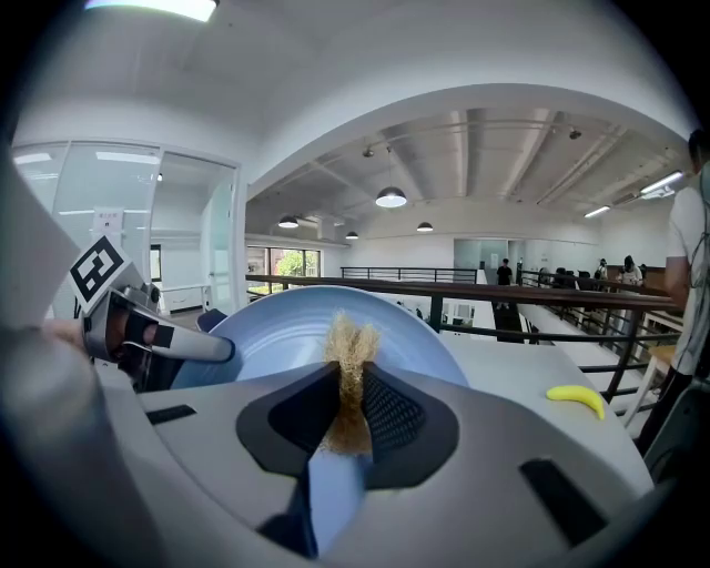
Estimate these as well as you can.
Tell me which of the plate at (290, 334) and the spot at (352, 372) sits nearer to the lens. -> spot at (352, 372)
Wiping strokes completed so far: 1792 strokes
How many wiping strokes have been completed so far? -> 1792 strokes
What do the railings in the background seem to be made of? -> Dark-painted metal
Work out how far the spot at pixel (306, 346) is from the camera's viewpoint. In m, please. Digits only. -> 0.16
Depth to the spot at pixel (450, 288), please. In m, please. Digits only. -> 0.80
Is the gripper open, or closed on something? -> The gripper is closed around a brush-like object.
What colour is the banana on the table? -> The banana is yellow.
